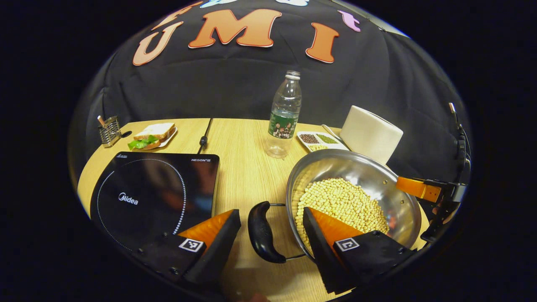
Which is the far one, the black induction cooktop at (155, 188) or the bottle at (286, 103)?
the bottle
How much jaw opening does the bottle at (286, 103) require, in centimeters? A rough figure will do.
6cm
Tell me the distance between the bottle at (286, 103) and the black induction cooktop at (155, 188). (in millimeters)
295mm
